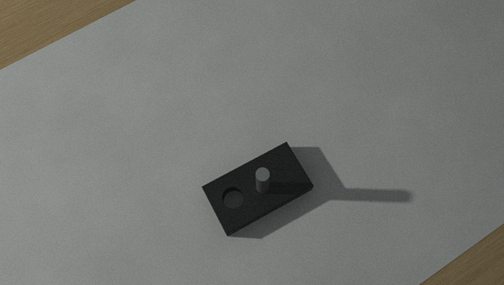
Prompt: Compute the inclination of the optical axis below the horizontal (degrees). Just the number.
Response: 70

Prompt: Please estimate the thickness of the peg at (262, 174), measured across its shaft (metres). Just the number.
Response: 0.01

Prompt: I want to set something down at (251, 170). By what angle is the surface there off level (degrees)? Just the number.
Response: 0

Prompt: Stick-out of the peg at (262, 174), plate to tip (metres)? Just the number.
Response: 0.04

